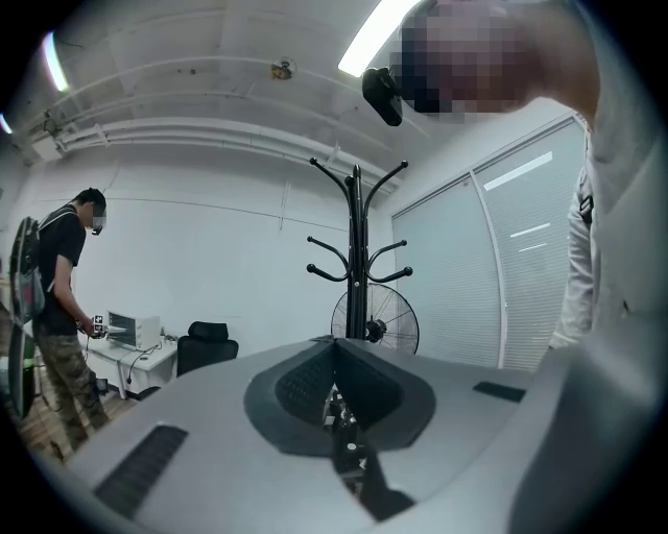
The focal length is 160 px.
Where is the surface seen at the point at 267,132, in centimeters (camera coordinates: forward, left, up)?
(114.3, 60.7, 123.1)

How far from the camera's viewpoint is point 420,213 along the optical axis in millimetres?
1567

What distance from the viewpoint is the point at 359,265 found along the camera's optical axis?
1.298ft

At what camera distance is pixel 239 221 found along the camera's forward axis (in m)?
1.468

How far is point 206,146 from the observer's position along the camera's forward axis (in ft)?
4.565

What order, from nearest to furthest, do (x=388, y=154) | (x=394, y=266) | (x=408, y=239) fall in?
(x=408, y=239) < (x=394, y=266) < (x=388, y=154)

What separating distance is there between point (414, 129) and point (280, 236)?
90.52 inches

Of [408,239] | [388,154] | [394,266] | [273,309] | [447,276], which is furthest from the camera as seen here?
[388,154]

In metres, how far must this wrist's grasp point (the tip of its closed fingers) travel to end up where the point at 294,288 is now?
1.522

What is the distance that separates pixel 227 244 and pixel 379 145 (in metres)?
2.188

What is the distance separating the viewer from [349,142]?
6.436ft

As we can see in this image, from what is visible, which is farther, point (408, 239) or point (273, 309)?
point (408, 239)

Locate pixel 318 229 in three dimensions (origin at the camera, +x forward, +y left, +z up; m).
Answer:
(1.825, 0.169, 0.417)

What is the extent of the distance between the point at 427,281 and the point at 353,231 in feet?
4.420

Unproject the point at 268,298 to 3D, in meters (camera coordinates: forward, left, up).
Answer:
(1.444, 0.624, -0.327)

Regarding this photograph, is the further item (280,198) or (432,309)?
(280,198)

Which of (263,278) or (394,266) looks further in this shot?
(394,266)

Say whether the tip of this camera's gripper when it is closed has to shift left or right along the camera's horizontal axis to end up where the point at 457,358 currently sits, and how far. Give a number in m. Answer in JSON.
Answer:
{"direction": "right", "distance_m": 1.038}

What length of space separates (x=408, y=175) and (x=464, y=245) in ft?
3.828

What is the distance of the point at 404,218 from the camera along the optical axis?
1768mm

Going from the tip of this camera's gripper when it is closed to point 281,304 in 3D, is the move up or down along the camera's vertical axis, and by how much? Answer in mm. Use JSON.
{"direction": "down", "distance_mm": 330}

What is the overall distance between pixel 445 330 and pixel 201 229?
97.96 inches

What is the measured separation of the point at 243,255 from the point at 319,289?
0.857 meters

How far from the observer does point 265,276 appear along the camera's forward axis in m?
1.477

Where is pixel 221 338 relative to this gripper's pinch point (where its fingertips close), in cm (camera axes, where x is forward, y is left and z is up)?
(100.4, 96.3, -57.8)

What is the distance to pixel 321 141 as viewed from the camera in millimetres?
1791

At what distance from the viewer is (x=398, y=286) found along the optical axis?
1743 millimetres
